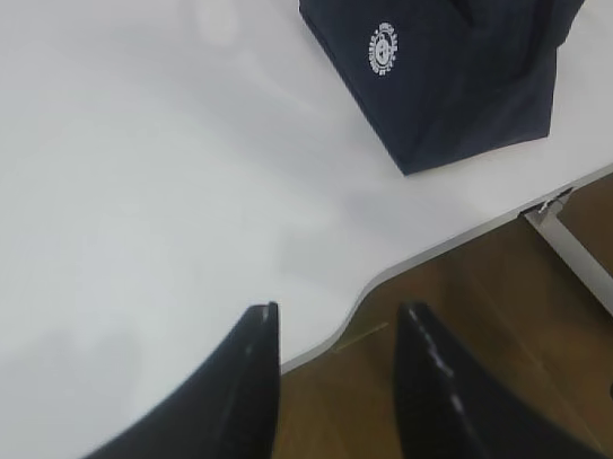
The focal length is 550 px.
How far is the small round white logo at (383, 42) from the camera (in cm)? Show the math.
Real span ~ 3.7 cm
Opposite edges: (383, 21), (383, 76)
Span in the image = 76 - 21 = 55 px
Distance from the camera = focal length * real span / span in the image = 550 * 3.7 / 55 = 37.0 cm
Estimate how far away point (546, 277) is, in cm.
122.6
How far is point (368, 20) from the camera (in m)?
0.398
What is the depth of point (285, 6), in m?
0.541
